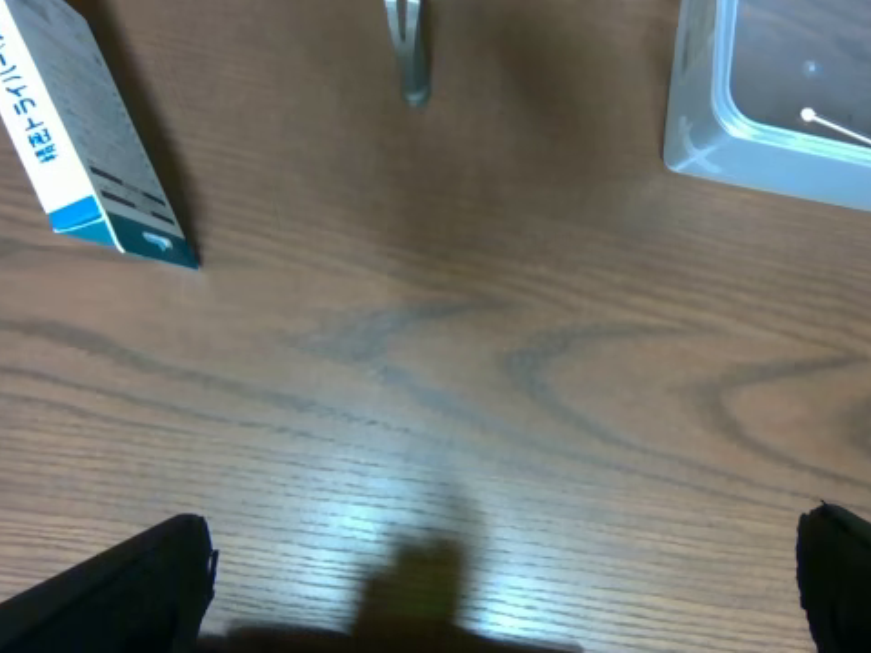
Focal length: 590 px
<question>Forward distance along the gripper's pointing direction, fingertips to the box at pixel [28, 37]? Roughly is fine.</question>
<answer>~20 cm</answer>
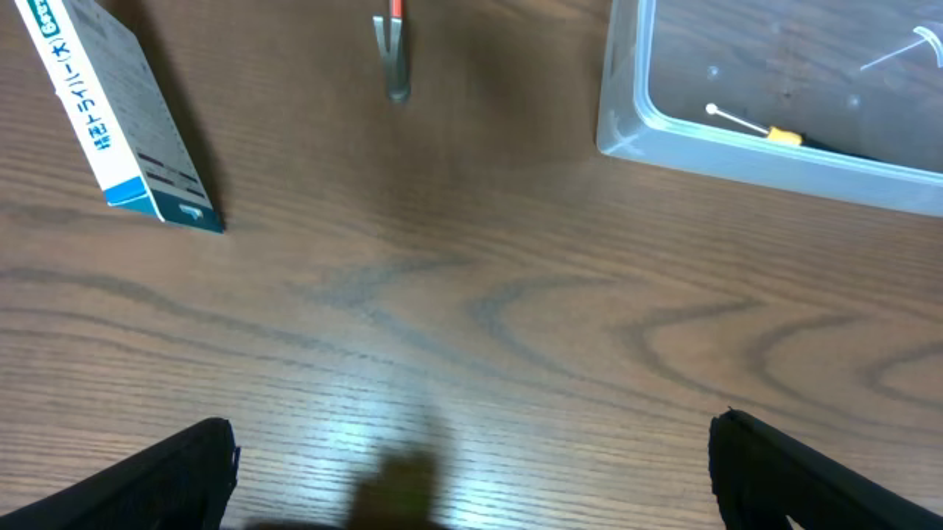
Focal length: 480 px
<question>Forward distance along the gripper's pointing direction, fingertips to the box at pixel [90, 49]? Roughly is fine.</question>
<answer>~21 cm</answer>
